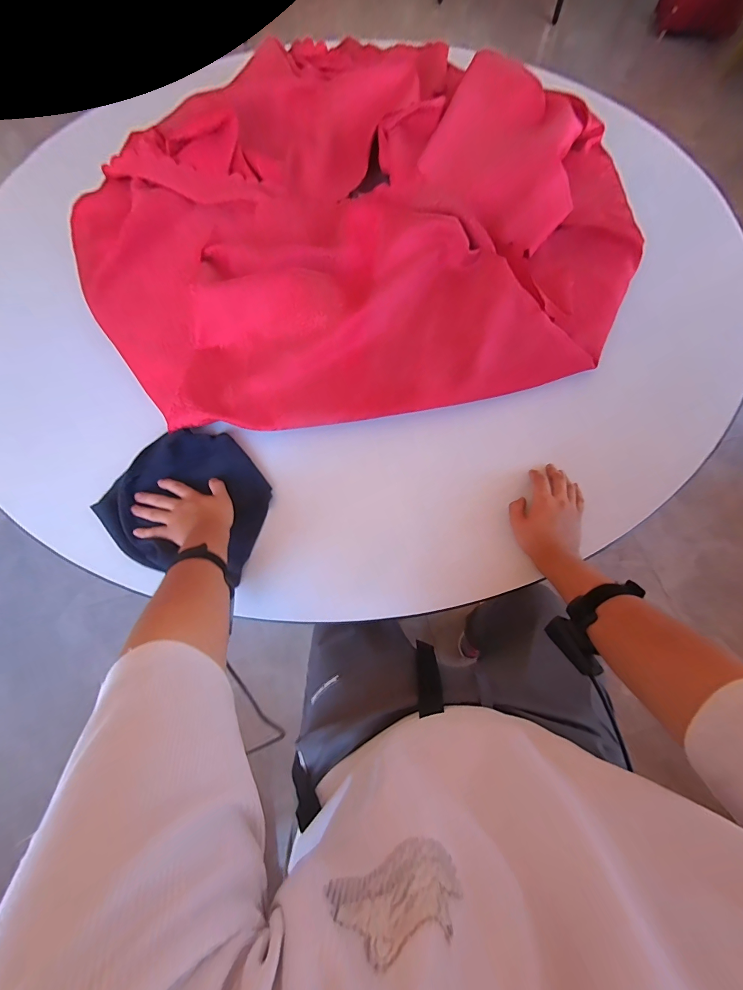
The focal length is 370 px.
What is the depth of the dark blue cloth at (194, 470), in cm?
56.3
